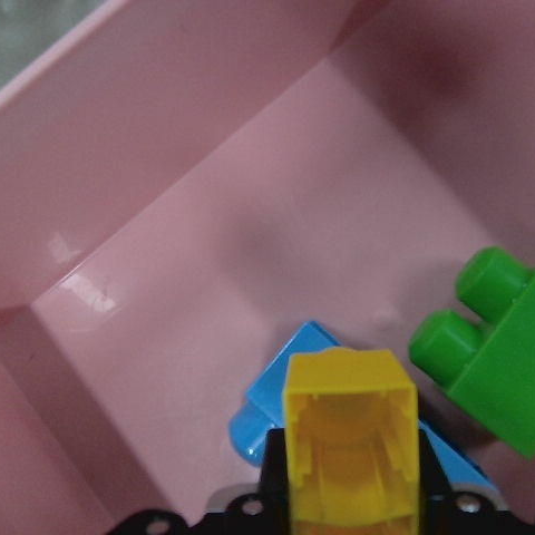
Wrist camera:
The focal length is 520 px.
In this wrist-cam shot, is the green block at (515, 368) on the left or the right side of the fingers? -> Right.
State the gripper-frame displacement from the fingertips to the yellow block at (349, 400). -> Left: 0.1 inches, then up: 0.9 inches, then back: 0.7 inches.
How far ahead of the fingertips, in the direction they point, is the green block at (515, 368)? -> 1.7 inches.
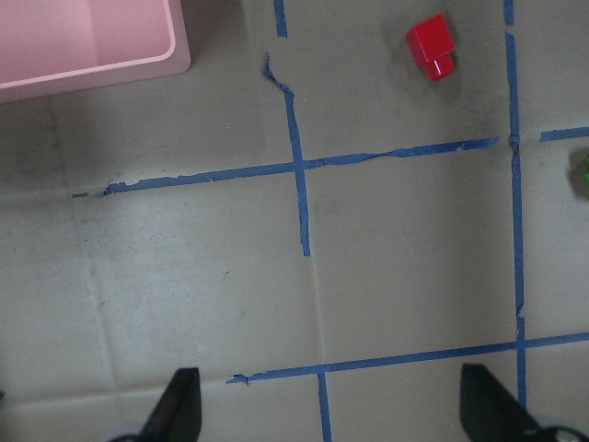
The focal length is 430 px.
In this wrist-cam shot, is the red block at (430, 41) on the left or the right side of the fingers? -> Right.
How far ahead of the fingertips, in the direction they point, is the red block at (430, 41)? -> 11.2 inches.
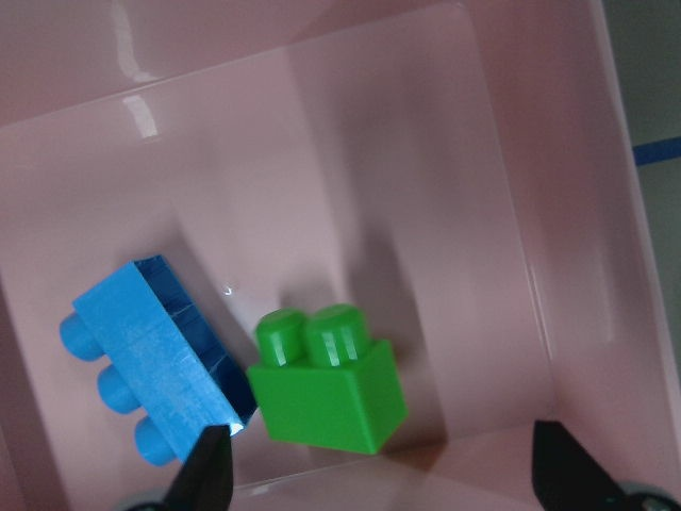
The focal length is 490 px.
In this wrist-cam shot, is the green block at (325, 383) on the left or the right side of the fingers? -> Left.
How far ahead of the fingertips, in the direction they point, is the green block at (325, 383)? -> 2.4 inches.
